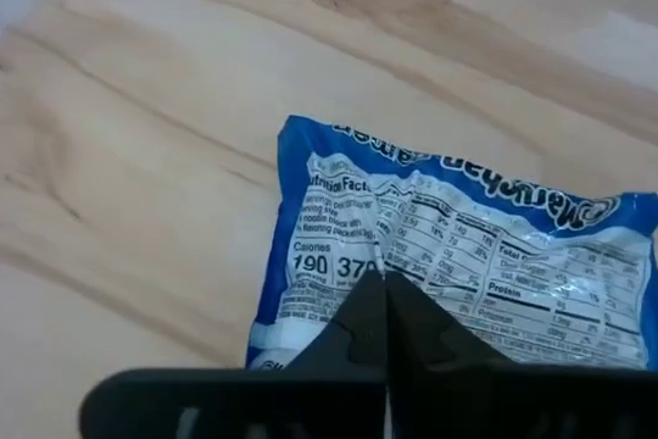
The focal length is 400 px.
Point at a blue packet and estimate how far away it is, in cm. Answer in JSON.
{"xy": [528, 256], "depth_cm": 12.6}
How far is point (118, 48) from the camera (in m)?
0.169
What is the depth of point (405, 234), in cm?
12.5
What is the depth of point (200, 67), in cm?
16.6
